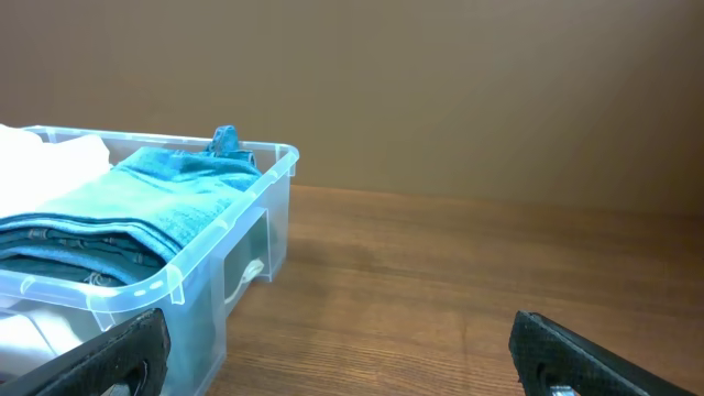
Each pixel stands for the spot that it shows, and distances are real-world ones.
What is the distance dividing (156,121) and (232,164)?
0.355 m

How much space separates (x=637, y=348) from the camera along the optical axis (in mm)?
332

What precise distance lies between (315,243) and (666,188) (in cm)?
56.2

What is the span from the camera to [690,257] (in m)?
0.470

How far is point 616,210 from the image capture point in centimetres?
58.7

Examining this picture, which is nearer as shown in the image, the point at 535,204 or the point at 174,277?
the point at 174,277

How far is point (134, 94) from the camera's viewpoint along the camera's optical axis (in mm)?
625

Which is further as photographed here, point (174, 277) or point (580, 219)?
point (580, 219)

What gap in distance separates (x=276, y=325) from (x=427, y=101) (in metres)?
0.394

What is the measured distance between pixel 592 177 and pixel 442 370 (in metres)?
0.449

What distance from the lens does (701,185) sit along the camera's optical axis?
554 millimetres

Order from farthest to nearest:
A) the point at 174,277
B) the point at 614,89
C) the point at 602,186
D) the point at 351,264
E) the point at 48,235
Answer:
the point at 602,186 > the point at 614,89 > the point at 351,264 > the point at 48,235 > the point at 174,277

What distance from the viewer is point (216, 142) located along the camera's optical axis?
410 millimetres

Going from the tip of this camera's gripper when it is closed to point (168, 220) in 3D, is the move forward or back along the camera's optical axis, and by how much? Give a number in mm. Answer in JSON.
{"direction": "forward", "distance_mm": 176}

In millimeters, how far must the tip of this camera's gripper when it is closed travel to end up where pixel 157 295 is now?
142

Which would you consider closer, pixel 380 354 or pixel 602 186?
pixel 380 354

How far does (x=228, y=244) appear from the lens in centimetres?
27.8

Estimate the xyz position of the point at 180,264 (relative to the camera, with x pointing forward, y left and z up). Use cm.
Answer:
(20.9, 9.9, -4.0)

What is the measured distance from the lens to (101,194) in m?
0.315

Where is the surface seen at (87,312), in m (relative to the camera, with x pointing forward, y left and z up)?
(0.203, 0.150, -0.067)

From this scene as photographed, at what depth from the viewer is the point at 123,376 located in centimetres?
7.6

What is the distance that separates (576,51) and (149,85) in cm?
67.6

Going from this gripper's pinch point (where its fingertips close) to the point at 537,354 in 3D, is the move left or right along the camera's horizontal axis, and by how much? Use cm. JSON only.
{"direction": "right", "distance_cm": 4.5}

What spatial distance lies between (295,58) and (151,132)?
313mm

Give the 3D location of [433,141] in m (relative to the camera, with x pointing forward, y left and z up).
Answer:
(0.582, -0.139, 0.090)

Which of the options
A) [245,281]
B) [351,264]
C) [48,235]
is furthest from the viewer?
[351,264]

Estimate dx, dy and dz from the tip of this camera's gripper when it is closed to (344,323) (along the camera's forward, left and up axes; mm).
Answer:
(255, 4, -90)
